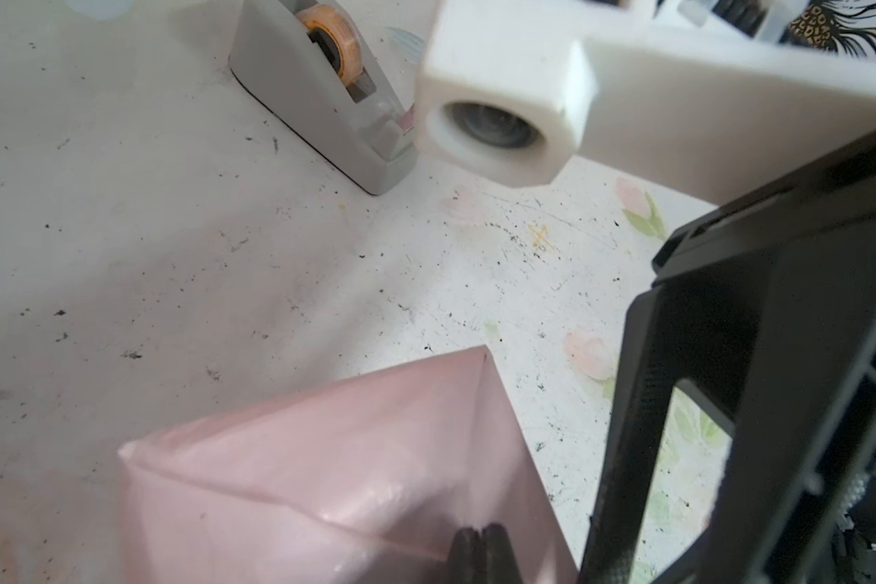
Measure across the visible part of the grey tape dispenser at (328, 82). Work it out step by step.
True size ≈ 6.5 cm
Opposite edges: (288, 126), (365, 42)
Size in the image = √((365 − 288)² + (126 − 42)²) = 114 px
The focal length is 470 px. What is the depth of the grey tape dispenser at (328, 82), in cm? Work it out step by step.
Distance = focal length × true size / size in the image = 470 × 6.5 / 114 = 26.8 cm
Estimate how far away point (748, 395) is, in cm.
7.4
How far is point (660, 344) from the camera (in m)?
0.113
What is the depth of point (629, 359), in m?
0.117
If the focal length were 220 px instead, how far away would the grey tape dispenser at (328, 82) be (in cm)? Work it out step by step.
Distance = focal length × true size / size in the image = 220 × 6.5 / 114 = 12.5 cm
